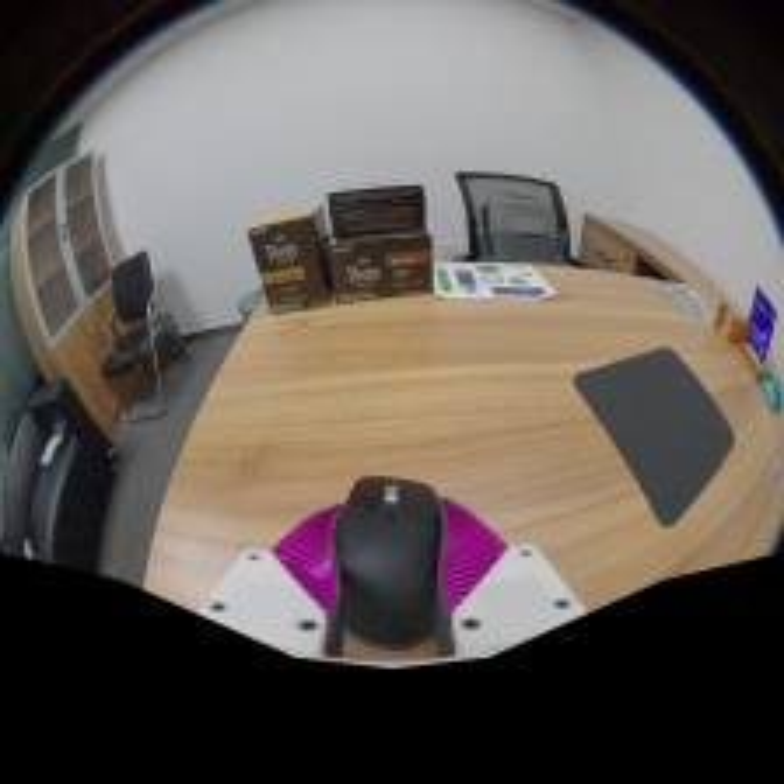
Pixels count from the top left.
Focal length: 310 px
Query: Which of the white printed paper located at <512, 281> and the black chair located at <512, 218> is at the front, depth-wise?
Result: white printed paper
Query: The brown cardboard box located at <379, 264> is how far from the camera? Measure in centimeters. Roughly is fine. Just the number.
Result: 41
